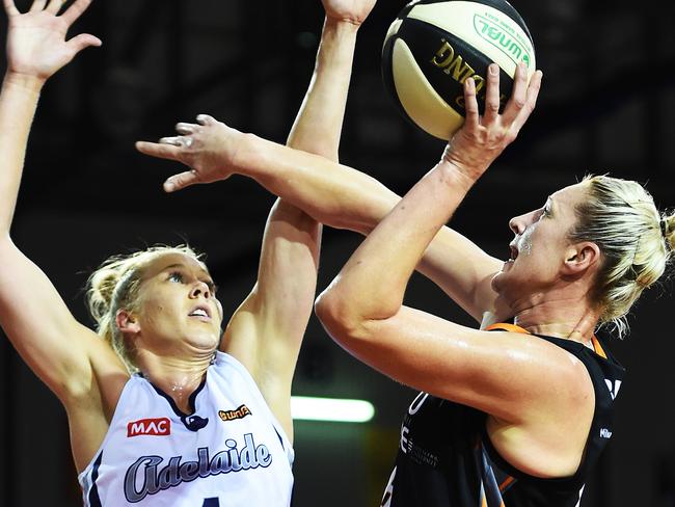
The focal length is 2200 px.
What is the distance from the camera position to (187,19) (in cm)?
1460

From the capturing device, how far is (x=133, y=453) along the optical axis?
16.1 feet

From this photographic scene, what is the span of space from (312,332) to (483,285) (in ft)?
30.4

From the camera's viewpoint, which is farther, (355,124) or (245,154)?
(355,124)

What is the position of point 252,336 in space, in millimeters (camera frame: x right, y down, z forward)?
(-204, 199, 5312)

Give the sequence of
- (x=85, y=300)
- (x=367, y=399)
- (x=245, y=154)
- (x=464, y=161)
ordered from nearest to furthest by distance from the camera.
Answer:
(x=464, y=161), (x=245, y=154), (x=85, y=300), (x=367, y=399)

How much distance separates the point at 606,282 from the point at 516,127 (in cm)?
48

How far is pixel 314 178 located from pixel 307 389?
9.08 metres

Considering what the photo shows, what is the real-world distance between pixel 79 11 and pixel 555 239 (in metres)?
1.44

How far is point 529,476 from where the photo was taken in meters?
4.31

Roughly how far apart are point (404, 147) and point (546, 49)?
4.43 feet

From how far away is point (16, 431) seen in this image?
13.1m

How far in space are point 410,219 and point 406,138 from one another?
10829 mm

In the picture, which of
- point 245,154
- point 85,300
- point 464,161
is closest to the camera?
point 464,161

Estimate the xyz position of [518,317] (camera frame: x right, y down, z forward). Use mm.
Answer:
(382, 135, 4641)

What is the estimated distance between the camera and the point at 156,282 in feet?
17.6

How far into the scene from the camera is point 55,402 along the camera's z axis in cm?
1327

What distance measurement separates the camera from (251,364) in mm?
5258

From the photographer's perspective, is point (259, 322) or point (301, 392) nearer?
point (259, 322)

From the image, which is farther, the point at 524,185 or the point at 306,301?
the point at 524,185

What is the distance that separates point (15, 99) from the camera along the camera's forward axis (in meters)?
5.01

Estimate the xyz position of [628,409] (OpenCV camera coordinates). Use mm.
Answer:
(1987, 1066, 15008)

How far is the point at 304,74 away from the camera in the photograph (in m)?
14.2
